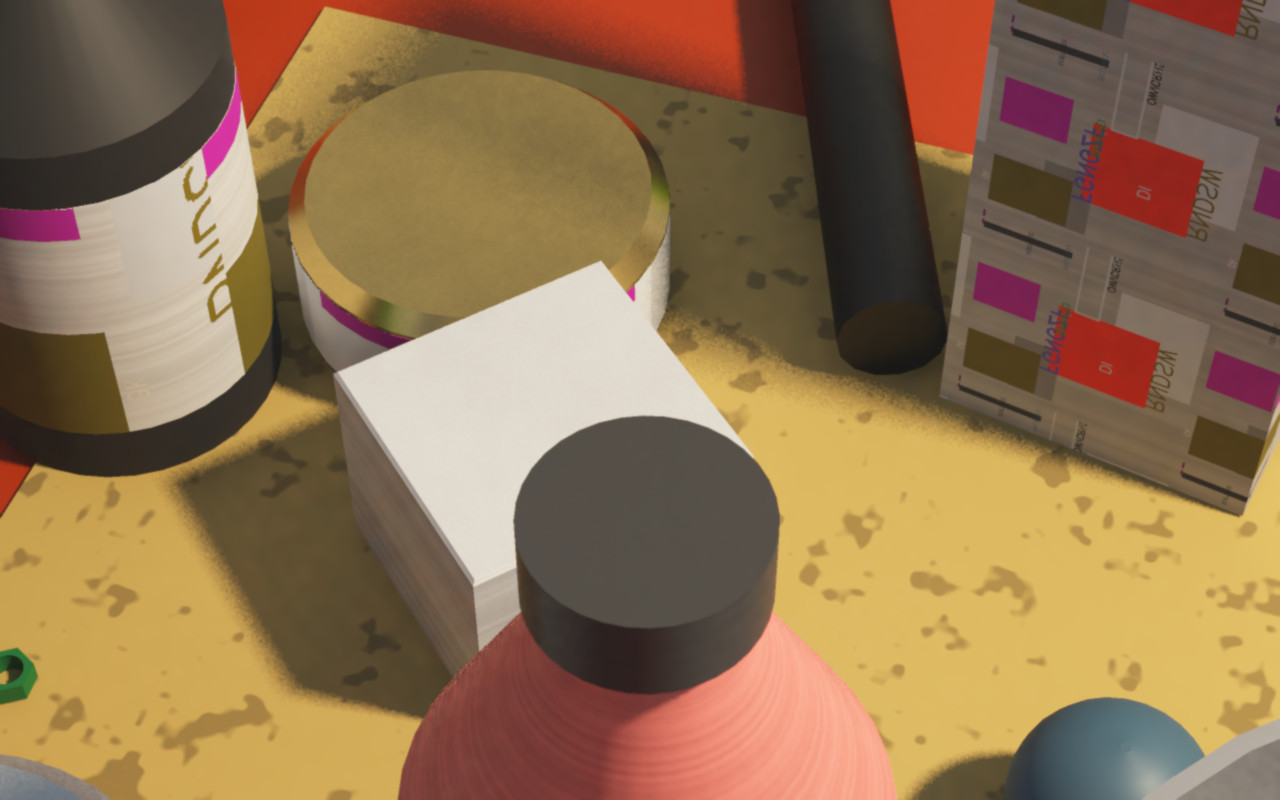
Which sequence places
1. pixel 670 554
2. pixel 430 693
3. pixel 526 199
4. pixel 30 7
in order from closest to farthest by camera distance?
pixel 670 554, pixel 30 7, pixel 430 693, pixel 526 199

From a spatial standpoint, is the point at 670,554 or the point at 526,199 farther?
the point at 526,199

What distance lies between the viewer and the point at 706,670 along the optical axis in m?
0.276

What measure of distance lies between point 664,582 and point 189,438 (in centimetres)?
28.4

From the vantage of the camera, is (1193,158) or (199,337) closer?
(1193,158)

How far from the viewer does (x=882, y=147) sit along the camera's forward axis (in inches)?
22.36

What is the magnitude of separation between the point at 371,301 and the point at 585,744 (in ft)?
0.823

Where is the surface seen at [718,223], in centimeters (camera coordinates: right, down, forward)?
(1.9, -4.2, 58.8)

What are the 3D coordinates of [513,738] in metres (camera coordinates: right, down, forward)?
(-0.015, 0.041, 0.296)

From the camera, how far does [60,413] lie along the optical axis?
1.716 ft

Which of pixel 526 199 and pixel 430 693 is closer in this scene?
pixel 430 693

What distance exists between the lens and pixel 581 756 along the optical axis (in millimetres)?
289

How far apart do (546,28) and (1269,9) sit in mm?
244

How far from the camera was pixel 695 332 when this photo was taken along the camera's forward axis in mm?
565

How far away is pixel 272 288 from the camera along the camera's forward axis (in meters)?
0.549

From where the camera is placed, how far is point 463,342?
19.50 inches

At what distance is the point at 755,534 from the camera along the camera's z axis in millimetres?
275

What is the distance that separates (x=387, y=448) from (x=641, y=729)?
0.201 m

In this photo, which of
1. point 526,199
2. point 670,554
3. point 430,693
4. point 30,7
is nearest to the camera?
point 670,554

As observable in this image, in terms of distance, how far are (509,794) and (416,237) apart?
0.255 metres

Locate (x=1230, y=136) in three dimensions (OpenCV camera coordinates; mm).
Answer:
(110, -49, 458)

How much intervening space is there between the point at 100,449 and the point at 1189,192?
235 millimetres

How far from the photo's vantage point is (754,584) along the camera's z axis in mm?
271
